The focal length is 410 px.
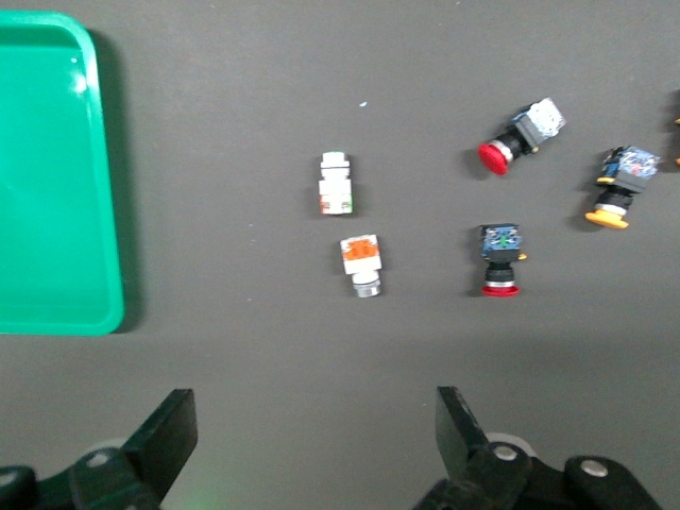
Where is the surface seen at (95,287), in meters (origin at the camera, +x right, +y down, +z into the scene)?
(-0.289, 0.032, 0.475)

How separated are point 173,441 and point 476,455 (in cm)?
9.3

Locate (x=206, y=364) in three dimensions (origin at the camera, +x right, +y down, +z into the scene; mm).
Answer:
(-165, 127, 496)

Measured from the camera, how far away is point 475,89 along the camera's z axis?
41.7 cm

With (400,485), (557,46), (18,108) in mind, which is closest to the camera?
(557,46)

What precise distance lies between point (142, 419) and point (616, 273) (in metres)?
0.590

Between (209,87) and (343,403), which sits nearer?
(209,87)

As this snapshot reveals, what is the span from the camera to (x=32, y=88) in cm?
42.9

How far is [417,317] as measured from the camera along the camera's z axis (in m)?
0.474

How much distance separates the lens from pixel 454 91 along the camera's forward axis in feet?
1.372

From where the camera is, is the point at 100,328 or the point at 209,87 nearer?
the point at 209,87

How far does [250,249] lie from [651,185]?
0.437 m

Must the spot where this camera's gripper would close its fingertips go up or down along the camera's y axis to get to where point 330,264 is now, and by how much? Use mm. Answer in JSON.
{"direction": "up", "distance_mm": 57}

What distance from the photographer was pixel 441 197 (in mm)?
443

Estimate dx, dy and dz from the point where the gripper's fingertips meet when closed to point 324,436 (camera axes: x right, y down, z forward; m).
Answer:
(-0.013, 0.158, 0.348)

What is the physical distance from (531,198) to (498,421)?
270 mm

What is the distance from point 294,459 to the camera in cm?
52.1

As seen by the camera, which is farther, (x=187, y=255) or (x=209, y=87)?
(x=187, y=255)

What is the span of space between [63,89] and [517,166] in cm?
48.4

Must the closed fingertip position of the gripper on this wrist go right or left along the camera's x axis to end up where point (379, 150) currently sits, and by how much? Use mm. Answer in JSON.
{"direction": "right", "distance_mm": 49}

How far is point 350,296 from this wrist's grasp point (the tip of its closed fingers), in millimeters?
308

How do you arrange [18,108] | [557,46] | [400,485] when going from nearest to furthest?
[557,46] < [18,108] < [400,485]

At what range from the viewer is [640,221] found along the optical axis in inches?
17.30

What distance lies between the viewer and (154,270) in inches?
18.54

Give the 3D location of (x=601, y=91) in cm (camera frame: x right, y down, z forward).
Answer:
(26.1, -16.9, 41.2)

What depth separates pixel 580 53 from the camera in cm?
40.5

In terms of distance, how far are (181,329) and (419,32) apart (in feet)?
1.368
